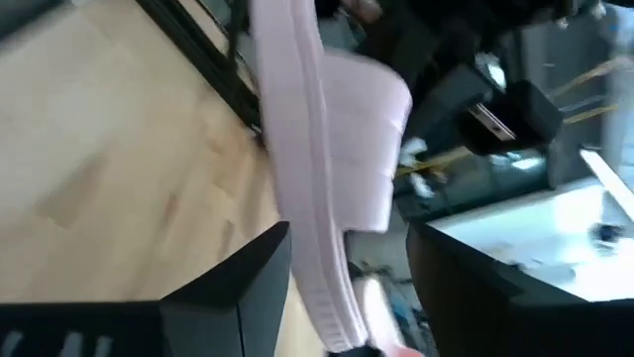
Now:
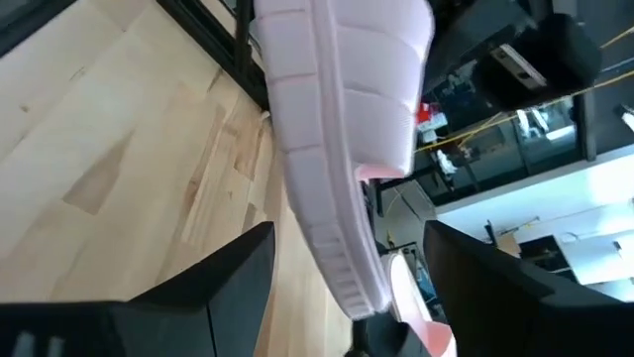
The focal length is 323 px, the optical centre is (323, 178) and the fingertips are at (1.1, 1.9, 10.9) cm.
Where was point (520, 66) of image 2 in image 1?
[493, 121]
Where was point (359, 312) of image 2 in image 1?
[339, 348]
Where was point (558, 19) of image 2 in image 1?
[522, 86]
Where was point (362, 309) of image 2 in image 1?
[342, 346]
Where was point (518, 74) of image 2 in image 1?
[492, 127]
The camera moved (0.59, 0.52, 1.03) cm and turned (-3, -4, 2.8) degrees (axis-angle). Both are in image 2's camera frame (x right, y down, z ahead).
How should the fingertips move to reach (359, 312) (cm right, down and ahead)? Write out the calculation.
Same point in image 1: (339, 348)
Lens distortion: too large to triangulate
Estimated depth ≈ 13.0 cm
Right of the camera = (x - centre x) · depth / focal length = (359 - 323) · 13.0 / 323 = 1.4 cm
Down from the camera = (y - centre y) · depth / focal length = (312 - 178) · 13.0 / 323 = 5.4 cm
From the fingertips = (right, down, depth) - fingertips = (1.4, 5.4, 13.0) - (1.1, 1.9, 10.9) = (0.3, 3.5, 2.1) cm
If I closed now, would that point be between the fingertips? no
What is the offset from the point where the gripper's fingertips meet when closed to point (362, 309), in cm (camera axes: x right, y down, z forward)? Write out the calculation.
Same point in image 1: (342, 346)
Lens distortion: too large to triangulate
Estimated depth ≈ 12.9 cm
Right of the camera = (x - centre x) · depth / focal length = (362 - 323) · 12.9 / 323 = 1.6 cm
Down from the camera = (y - centre y) · depth / focal length = (309 - 178) · 12.9 / 323 = 5.2 cm
From the fingertips = (right, down, depth) - fingertips = (1.6, 5.2, 12.9) - (1.1, 1.9, 10.9) = (0.5, 3.3, 2.0) cm
If I closed now, would that point be between the fingertips? no
